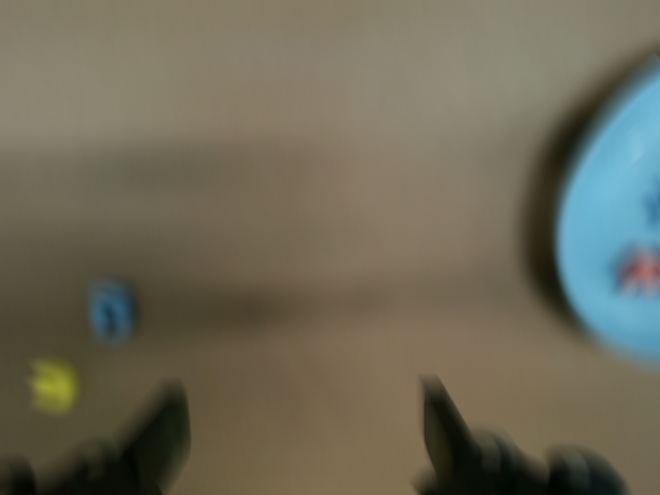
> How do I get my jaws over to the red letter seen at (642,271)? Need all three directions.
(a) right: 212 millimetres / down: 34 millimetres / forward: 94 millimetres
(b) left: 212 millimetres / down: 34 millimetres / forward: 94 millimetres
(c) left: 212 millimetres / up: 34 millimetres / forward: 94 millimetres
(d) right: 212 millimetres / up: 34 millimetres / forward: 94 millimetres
(d)
